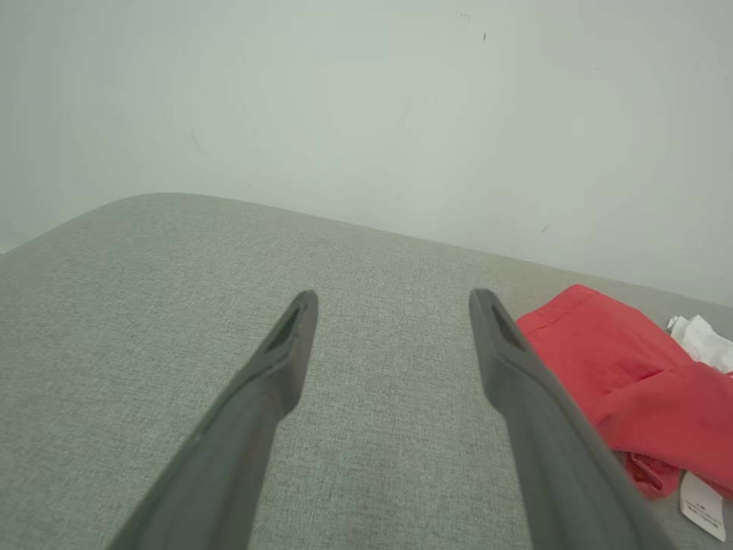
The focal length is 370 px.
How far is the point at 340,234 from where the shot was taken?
1.428ft

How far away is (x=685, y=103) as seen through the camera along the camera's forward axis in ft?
1.655

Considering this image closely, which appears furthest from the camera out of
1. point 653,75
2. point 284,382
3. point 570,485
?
point 653,75

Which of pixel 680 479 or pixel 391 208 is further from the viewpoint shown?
pixel 391 208

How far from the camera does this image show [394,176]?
0.605 metres

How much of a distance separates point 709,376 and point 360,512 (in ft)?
0.749

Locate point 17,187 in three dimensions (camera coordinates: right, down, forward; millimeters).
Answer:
(-640, -160, 693)

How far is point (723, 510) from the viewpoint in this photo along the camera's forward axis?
0.192 m

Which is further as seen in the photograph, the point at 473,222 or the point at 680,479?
the point at 473,222

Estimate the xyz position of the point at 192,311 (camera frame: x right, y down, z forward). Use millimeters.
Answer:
(-125, 26, 273)

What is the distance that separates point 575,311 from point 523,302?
61mm

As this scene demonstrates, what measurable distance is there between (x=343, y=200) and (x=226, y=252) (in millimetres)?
313

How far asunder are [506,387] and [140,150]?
2.387ft

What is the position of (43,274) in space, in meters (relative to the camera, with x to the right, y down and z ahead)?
(-0.255, 0.000, 0.299)

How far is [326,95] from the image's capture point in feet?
1.850

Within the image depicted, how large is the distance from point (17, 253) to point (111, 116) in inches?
15.29

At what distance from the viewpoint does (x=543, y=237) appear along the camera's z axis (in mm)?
619

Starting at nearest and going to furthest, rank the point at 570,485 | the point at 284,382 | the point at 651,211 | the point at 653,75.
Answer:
the point at 570,485, the point at 284,382, the point at 653,75, the point at 651,211

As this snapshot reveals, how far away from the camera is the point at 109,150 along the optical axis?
64.2 cm

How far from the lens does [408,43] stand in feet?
1.713

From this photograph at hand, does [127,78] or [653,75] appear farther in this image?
[127,78]

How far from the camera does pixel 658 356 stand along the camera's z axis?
0.798 ft

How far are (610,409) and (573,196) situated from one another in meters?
0.471
